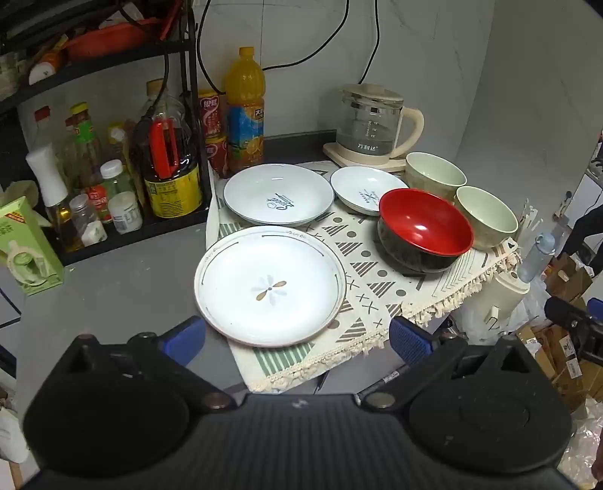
How far is the spot at [74, 251] from where the picture was taken? Reply in plain English.
Answer: Somewhere near 37.5 centimetres.
Estimate how far from the lens the spot at [271, 55] is. Reply in plain English.
Answer: Close to 50.1 centimetres.
Which is nearer to us in this shot, the spot at [493, 187] or the spot at [170, 319]? Reply in plain English.
Answer: The nearer one is the spot at [170, 319].
Guess how far the spot at [417, 296] is from the lens. Reply in plain English.
Answer: Approximately 38.3 centimetres.
The spot at [170, 319] to the spot at [493, 187], how far? Reply in plain English.
Answer: The distance is about 123.5 centimetres.
What's the depth to the spot at [354, 205]? Reply in plain English.
Answer: The depth is 49.0 centimetres.
please estimate depth for the spot at [126, 368]
Reply in plain English.
Answer: Somewhere near 7.4 centimetres.
what's the real distance the spot at [74, 251] to the spot at [126, 368]
Reply in plain English.
Answer: About 45.2 centimetres, straight-line.
